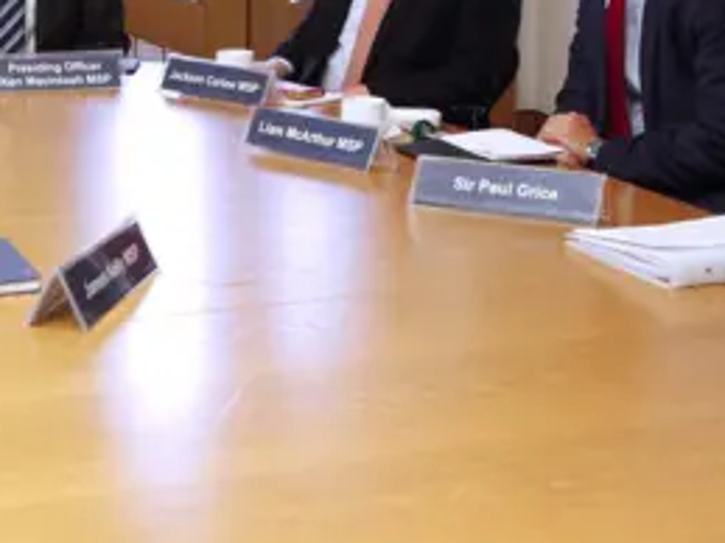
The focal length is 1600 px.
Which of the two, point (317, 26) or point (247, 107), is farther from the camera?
point (317, 26)

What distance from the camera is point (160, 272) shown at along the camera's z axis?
2.08 meters

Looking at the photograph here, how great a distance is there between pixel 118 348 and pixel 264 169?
97 centimetres

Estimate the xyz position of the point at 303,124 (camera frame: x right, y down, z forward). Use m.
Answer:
(-0.10, -0.26, 2.79)

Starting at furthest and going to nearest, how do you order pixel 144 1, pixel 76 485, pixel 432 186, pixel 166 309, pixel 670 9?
pixel 144 1, pixel 670 9, pixel 432 186, pixel 166 309, pixel 76 485

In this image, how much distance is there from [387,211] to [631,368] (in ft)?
2.49

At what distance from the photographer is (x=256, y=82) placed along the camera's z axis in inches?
130

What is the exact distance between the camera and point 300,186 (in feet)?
8.51

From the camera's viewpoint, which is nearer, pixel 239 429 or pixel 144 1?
pixel 239 429

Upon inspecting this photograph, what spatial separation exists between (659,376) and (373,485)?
0.43 metres

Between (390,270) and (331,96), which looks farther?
(331,96)

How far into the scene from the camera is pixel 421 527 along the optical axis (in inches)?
52.6

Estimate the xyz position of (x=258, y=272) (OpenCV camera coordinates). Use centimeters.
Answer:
(-14, 0, 209)

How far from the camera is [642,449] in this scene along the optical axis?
1520 mm

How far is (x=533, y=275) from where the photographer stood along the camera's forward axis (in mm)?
2097

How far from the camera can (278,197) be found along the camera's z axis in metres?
2.51

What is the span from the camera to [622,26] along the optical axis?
338 centimetres

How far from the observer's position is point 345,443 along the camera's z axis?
4.99ft

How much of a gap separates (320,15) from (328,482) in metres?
2.70

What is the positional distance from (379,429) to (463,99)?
230cm

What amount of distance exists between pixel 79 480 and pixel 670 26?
2.10 m

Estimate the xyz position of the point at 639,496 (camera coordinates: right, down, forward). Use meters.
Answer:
(0.23, 0.19, 1.41)

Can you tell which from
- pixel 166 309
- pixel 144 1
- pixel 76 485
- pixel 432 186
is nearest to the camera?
pixel 76 485
